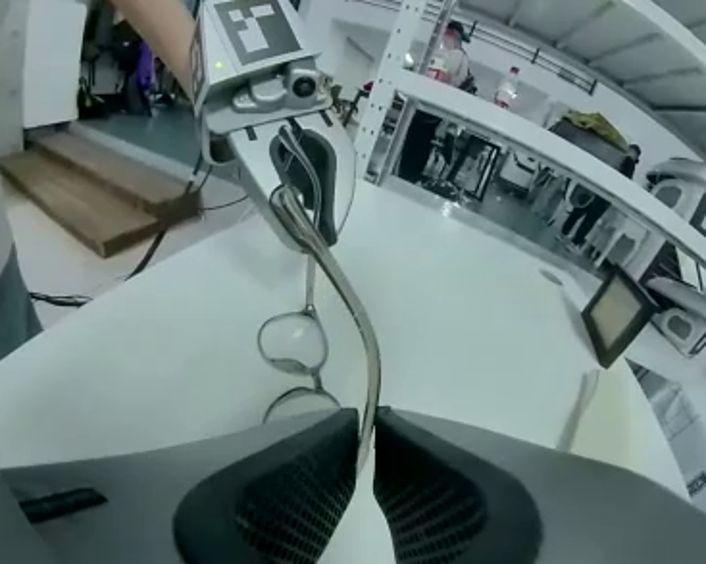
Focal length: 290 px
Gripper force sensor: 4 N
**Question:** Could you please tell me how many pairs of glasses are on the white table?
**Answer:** One pair

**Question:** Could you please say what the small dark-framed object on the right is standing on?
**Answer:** It is standing on the white table.

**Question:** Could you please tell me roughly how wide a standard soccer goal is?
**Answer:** A standard soccer goal is about 7.32 metres wide.

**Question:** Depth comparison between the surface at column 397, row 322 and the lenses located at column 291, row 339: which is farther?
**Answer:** The surface at column 397, row 322.

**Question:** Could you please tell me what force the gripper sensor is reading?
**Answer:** 4 N

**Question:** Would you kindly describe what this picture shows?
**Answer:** A gripper's dark fingers hold one end of a thin, curved item over a white table while another gripper with a black-and-white marker holds the other end, with a cluttered workspace behind.

